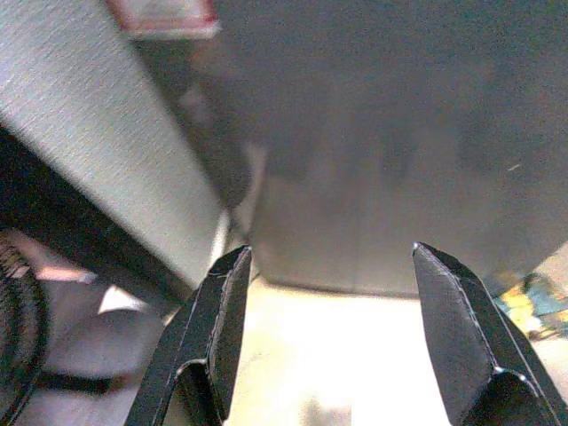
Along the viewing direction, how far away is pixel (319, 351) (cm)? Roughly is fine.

Approx. 78 cm

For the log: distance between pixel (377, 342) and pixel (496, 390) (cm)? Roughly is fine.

Approx. 75 cm

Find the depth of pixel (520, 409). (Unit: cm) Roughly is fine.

Approx. 6 cm

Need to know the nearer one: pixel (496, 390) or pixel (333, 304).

Pixel (496, 390)

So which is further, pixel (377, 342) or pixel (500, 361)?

Pixel (377, 342)

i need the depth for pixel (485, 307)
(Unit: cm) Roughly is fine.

Approx. 8 cm

